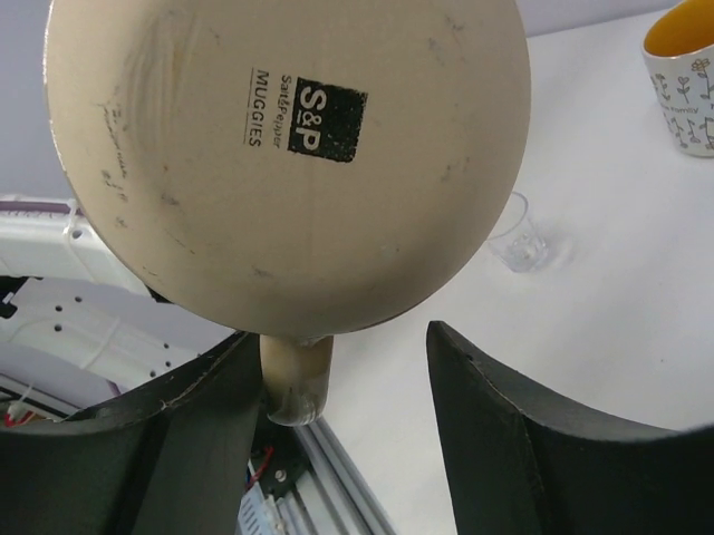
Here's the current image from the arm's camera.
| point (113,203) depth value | 6.8 centimetres. |
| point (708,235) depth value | 36.5 centimetres. |
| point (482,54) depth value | 6.8 centimetres. |
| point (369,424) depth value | 49.2 centimetres. |
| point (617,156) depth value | 48.1 centimetres. |
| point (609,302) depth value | 38.9 centimetres. |
